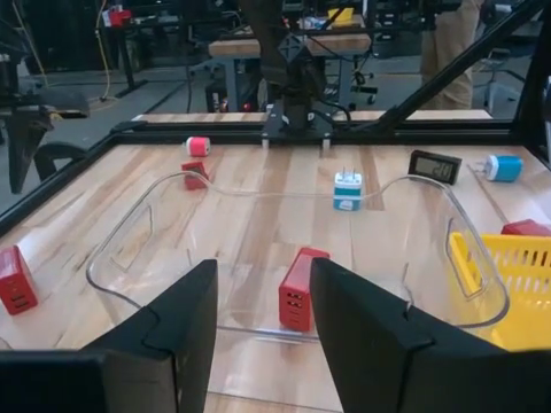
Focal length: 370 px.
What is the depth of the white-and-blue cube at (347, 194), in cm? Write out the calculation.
Physical size ≈ 4.9 cm
Opposite edges: (346, 210), (349, 173)
Apparent size = √((349 - 346)² + (210 - 173)²) = 37 px
Depth = focal length × physical size / apparent size = 370 × 4.9 / 37 = 49.0 cm
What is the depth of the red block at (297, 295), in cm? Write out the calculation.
Physical size ≈ 7.4 cm
Opposite edges: (290, 329), (309, 248)
Apparent size = √((309 - 290)² + (329 - 248)²) = 83 px
Depth = focal length × physical size / apparent size = 370 × 7.4 / 83 = 33.0 cm
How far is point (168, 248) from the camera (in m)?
0.45
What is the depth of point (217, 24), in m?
4.49
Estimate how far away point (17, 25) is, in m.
0.38
